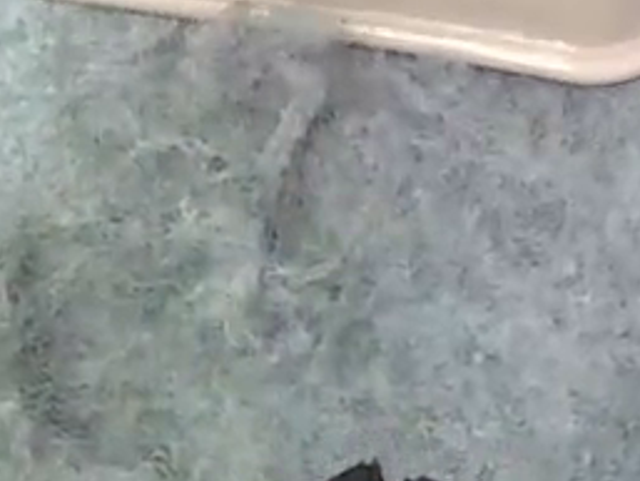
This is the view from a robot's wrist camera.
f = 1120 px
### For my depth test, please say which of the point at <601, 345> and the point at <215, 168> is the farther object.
The point at <215, 168>.

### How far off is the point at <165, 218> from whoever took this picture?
21.0 cm.

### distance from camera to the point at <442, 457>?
18.0 cm.

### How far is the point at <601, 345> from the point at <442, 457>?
3.2 cm.

